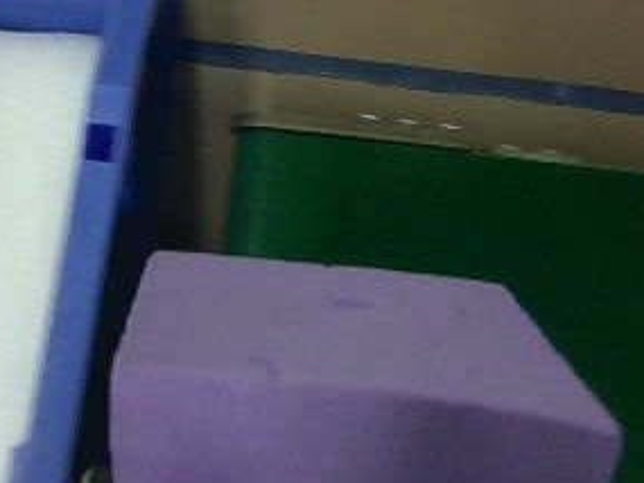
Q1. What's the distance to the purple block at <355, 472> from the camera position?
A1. 14.4 centimetres

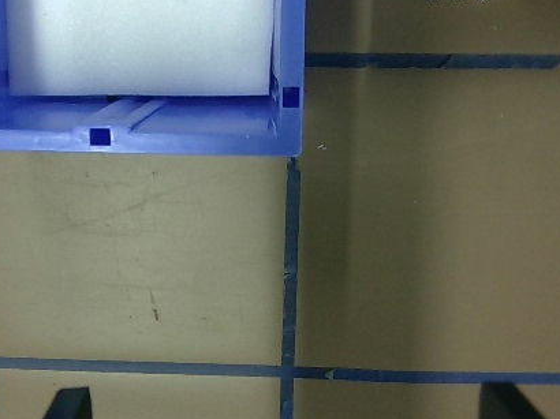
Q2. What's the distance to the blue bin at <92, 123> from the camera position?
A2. 31.0 centimetres

